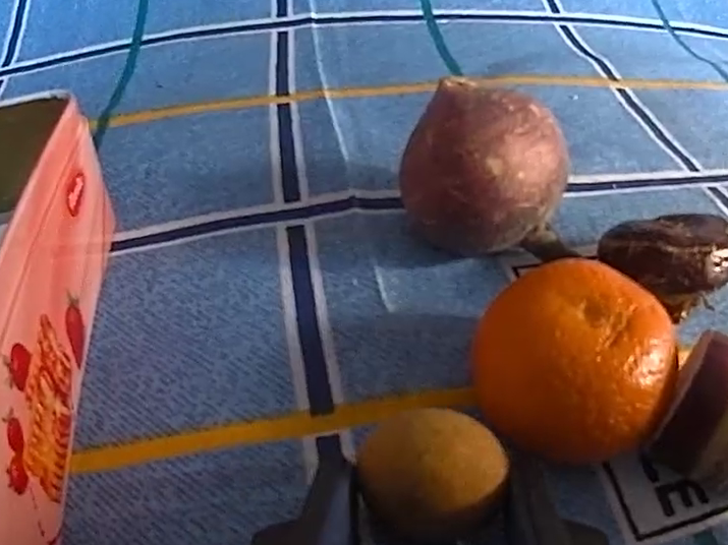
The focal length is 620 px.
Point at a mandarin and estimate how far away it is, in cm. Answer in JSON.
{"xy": [574, 354], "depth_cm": 11.9}
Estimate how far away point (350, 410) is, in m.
0.142
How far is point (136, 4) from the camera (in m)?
0.279
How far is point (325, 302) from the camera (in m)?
0.165
